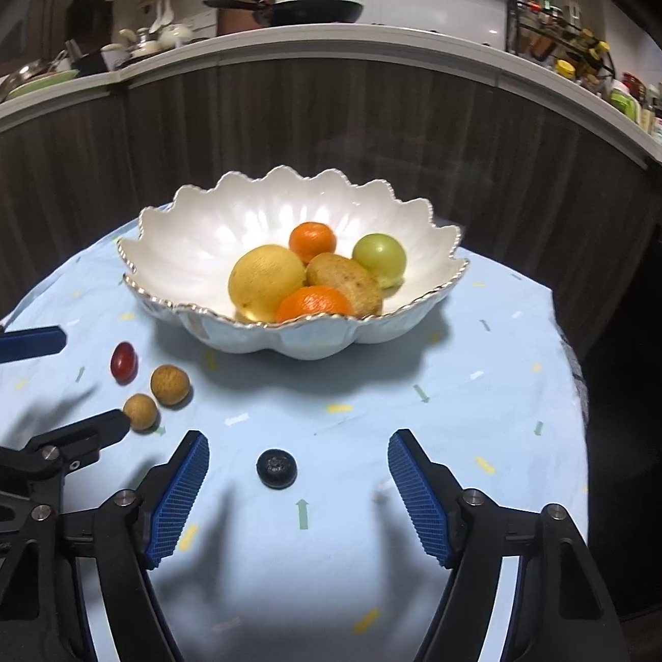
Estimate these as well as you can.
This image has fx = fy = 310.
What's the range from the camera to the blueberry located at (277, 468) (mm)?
Roughly 153 millimetres.
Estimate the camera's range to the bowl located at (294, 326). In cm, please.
Roughly 14.9 centimetres.
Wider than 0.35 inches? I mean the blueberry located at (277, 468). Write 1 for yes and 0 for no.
1
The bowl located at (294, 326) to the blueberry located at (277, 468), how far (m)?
Roughly 0.073 metres.
